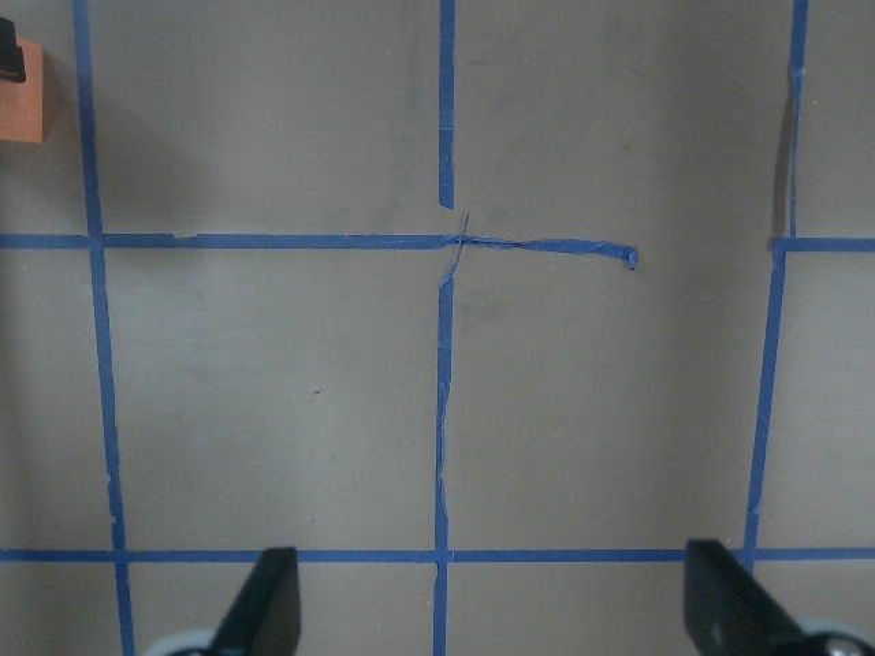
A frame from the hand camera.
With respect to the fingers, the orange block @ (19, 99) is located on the left.
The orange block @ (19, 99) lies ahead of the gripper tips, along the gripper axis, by 26.3 cm.
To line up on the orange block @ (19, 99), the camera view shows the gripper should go up.
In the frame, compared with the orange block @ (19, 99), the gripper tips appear lower.
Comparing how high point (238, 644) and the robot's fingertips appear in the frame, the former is lower.
